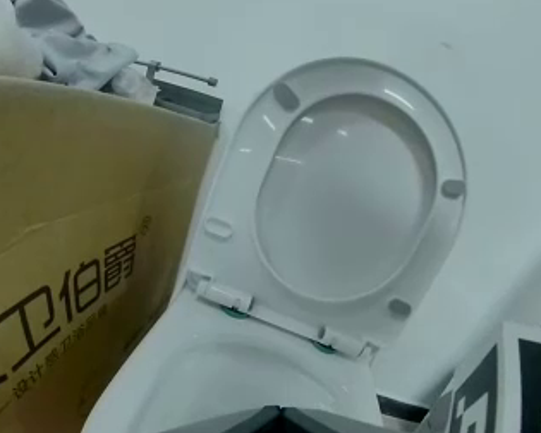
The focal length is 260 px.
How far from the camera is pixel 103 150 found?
25.2cm

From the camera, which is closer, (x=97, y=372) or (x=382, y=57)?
(x=97, y=372)

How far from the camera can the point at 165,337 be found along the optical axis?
29.5 cm

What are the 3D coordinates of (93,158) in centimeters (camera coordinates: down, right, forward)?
(-6.5, -17.5, 24.0)

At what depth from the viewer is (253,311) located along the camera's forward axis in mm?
388

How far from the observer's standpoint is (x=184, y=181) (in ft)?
1.66

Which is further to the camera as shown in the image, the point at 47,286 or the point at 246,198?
the point at 246,198

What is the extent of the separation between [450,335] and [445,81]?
67.8 cm

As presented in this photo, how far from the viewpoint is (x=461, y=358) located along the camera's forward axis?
0.64m

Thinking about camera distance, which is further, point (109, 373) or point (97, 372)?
point (109, 373)

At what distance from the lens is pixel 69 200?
0.23 metres

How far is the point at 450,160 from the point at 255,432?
40.1 centimetres

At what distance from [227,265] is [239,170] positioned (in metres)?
0.13

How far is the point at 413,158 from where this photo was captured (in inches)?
13.68

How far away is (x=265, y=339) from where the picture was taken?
36.9 cm

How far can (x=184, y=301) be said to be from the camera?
1.225ft

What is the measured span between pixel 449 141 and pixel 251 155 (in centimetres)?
27.3

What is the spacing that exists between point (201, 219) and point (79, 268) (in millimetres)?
169

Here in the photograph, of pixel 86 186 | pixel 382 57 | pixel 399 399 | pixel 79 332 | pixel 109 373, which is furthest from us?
pixel 399 399

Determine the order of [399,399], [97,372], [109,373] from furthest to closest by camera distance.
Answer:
[399,399], [109,373], [97,372]

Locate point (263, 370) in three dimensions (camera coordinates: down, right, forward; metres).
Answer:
(0.250, -0.012, 0.374)

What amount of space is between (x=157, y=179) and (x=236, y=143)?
5.59 inches

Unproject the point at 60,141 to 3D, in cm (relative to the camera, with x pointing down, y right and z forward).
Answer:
(-7.1, -17.1, 18.8)
